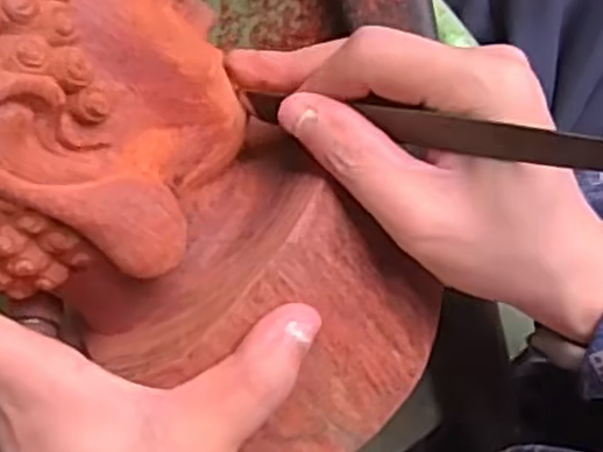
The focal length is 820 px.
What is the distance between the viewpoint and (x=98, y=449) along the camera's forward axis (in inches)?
9.73

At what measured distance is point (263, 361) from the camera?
0.25 metres

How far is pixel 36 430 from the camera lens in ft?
0.81

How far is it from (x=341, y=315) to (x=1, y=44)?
0.404ft

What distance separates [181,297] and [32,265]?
46 millimetres

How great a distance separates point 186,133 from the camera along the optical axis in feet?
0.85

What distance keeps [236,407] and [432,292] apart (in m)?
0.09

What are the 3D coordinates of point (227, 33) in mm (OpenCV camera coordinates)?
(-32, -89, 391)

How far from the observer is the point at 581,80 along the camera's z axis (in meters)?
0.40

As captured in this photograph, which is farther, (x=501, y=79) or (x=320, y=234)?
(x=320, y=234)

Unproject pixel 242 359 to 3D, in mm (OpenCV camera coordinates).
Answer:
(-16, 39, 249)

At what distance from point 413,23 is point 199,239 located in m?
0.14

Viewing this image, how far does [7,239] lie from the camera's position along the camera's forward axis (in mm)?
244

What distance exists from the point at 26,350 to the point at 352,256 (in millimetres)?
97

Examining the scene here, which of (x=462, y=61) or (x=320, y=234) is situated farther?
(x=320, y=234)

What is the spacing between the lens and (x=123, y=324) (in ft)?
0.92

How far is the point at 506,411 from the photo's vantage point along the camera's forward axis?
0.36 meters

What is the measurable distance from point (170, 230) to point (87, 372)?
4.7cm

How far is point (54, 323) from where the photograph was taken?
11.99 inches

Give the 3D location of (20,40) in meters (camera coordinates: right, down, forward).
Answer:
(-0.068, -0.047, 0.222)
